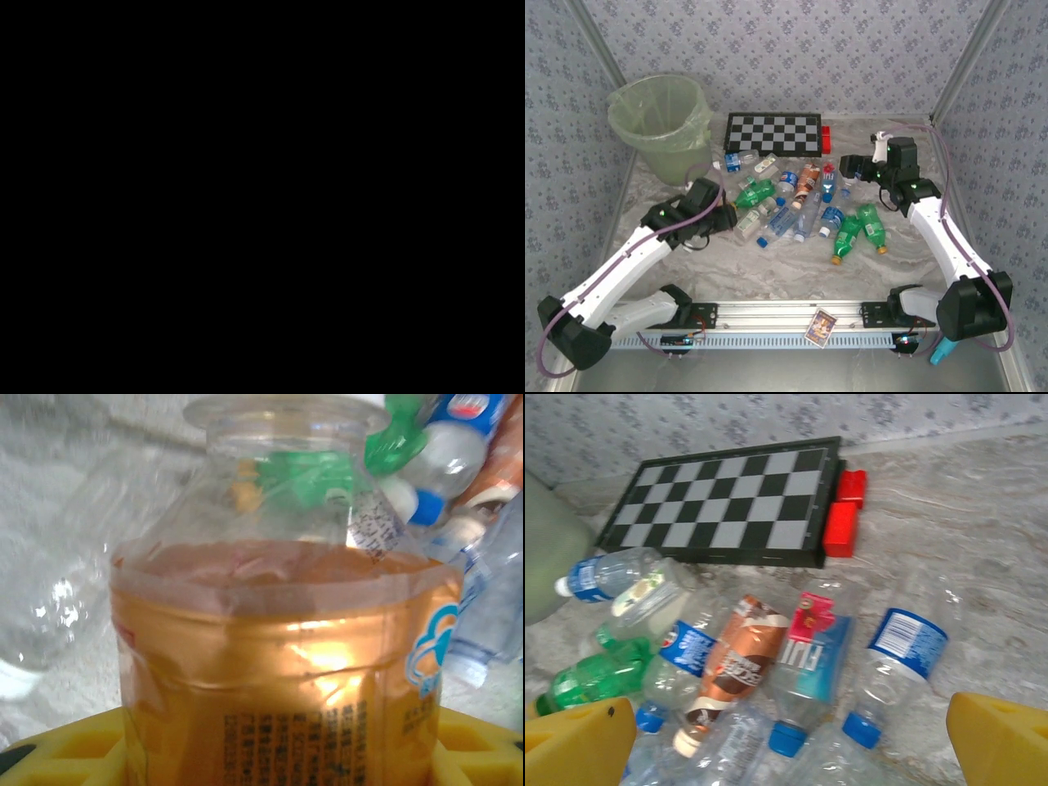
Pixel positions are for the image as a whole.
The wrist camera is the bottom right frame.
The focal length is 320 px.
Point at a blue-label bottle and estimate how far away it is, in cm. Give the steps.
Location: (896, 655)
Edge pixels: (861, 744), (943, 575)
Size in the image = √((943 − 861)² + (744 − 575)²) = 188 px
Real size ≈ 15.7 cm
Distance from the camera = focal length × real size / size in the image = 320 × 15.7 / 188 = 26.7 cm
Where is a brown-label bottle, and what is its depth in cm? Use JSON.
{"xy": [737, 667], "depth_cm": 29.7}
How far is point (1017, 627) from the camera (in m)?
0.28
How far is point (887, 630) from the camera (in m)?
0.27
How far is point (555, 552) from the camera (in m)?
0.47
